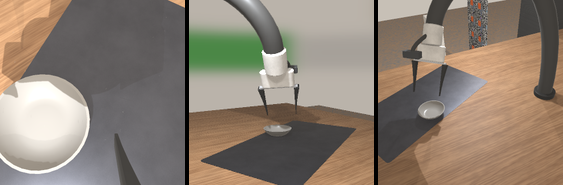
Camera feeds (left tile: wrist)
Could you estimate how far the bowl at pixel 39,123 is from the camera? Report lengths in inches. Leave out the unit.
8.8
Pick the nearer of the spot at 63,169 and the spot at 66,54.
spot at 63,169
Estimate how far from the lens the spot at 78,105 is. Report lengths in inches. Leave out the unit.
8.6
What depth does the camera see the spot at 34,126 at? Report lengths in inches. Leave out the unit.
8.7
